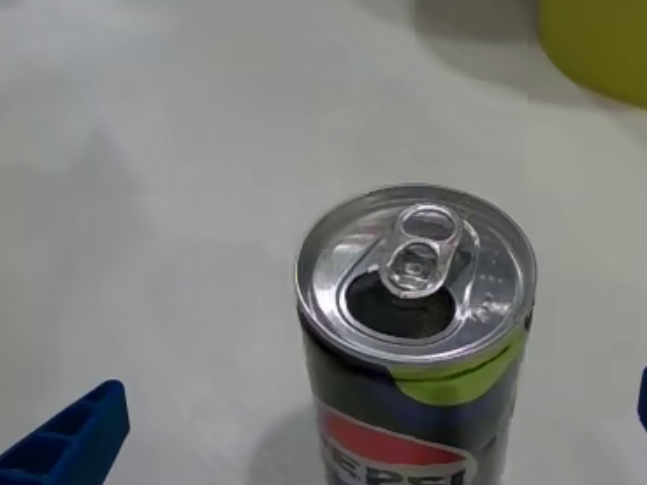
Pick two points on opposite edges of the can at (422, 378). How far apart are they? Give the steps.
Actual span: about 4.5 cm
Edges: (310, 378), (517, 378)
Span in the image = 517 - 310 = 207 px
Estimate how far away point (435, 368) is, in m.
0.13
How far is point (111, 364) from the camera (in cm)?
25.1
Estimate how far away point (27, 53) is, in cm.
42.9
